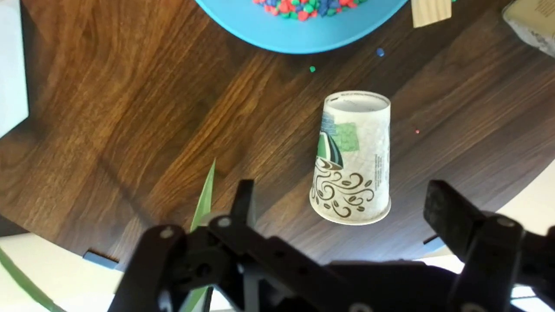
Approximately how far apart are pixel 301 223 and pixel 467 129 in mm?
237

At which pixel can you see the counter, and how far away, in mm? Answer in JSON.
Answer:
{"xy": [173, 100], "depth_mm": 336}

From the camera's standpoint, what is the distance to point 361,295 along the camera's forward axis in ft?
0.24

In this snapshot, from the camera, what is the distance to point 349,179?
0.985 ft

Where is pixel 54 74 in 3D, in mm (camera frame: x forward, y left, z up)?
(322, 228, 84)

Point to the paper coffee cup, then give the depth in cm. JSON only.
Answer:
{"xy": [354, 158], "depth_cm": 29.1}

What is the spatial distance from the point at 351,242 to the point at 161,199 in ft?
0.92

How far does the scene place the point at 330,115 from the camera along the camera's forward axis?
0.955 feet

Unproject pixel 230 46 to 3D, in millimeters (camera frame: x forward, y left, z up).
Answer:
(300, 46, 105)

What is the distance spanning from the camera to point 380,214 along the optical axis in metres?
0.32

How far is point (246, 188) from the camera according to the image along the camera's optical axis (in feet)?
0.47

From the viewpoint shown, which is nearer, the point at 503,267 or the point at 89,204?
the point at 503,267

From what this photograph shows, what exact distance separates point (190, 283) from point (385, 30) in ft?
0.88

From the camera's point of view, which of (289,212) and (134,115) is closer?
(134,115)

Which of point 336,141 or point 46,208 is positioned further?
point 46,208

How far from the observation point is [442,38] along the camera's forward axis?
0.29 m

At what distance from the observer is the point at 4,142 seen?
0.38m

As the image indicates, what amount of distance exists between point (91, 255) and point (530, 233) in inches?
22.12

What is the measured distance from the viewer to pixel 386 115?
0.933 ft
